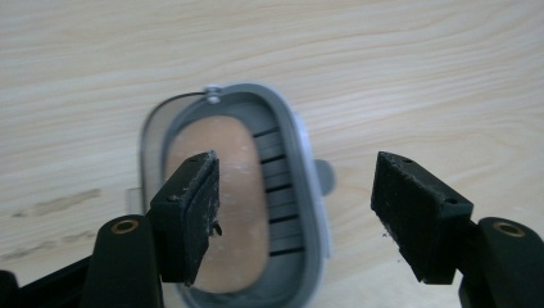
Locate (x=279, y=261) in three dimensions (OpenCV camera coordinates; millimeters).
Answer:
(4, 55, 142)

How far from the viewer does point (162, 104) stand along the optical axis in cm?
20.3

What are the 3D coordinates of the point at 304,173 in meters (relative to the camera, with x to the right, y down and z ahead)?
(0.017, 0.010, 0.143)

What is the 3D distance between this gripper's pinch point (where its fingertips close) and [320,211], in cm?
3.7

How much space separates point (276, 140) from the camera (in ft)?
0.52

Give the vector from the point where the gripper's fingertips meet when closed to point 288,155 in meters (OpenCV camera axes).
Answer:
(-0.001, -0.005, 0.037)

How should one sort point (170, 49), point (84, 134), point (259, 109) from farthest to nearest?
point (170, 49) > point (84, 134) > point (259, 109)

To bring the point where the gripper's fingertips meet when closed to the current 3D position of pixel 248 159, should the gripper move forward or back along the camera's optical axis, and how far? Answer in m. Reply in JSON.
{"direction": "forward", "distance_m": 0.036}

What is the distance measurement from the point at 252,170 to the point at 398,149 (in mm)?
131

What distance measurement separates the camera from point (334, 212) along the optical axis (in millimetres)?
196

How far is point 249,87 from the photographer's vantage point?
0.17 m

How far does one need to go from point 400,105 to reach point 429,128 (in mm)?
29

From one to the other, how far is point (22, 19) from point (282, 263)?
10.16 inches

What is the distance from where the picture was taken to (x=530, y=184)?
22.3 cm

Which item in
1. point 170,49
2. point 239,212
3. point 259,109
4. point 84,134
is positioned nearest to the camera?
point 239,212

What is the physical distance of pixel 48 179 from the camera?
17.8 cm

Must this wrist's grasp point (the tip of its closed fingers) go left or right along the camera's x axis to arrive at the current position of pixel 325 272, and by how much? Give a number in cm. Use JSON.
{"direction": "right", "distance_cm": 2.5}

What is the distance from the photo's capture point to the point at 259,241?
0.14m

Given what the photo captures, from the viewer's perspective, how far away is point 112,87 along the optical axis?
0.20m

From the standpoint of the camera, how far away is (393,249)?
0.633 ft

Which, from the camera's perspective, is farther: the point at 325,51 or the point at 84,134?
the point at 325,51

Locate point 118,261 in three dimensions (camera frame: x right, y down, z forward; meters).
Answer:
(-0.031, 0.022, 0.057)

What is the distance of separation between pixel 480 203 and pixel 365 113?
11.2 cm

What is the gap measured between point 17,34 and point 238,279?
0.782 feet

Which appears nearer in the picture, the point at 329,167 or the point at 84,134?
the point at 329,167

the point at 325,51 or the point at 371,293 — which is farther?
the point at 325,51

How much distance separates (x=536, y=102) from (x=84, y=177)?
0.38 m
